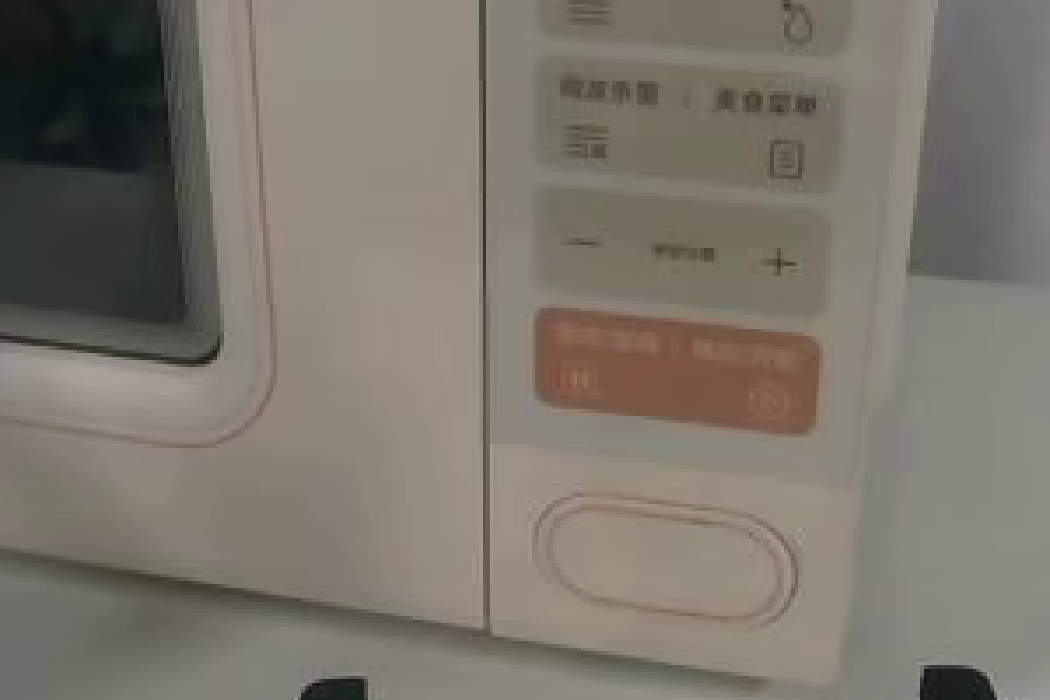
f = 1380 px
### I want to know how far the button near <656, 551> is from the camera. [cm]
30.1 cm, roughly.

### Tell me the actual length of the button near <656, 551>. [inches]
around 2.2 in

